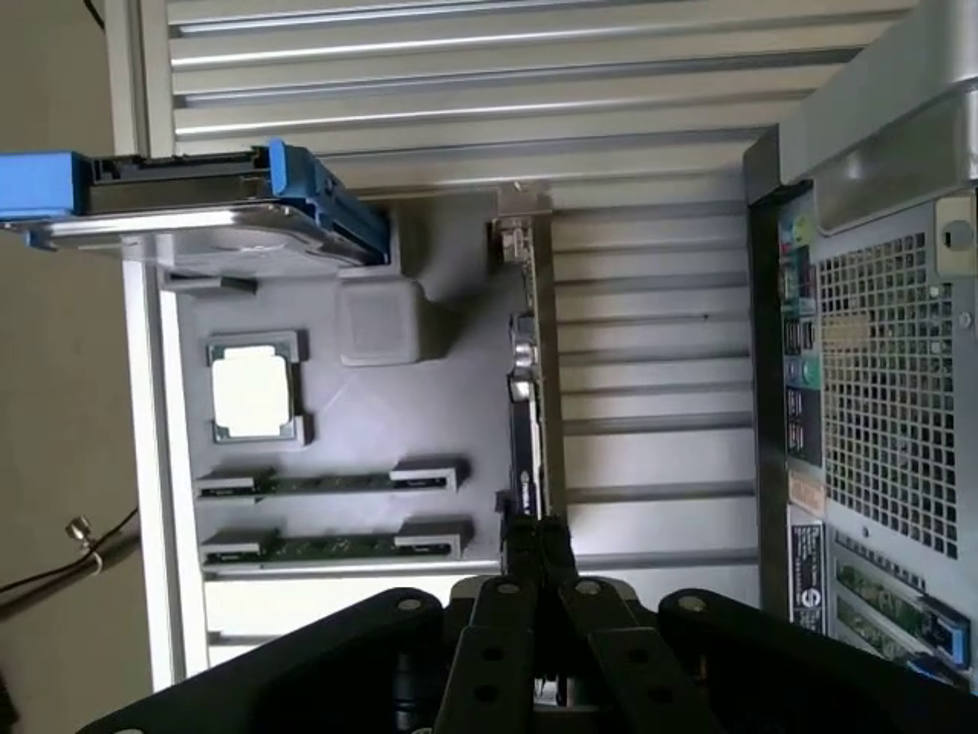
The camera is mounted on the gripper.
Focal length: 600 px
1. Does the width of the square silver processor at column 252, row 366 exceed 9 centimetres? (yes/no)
no
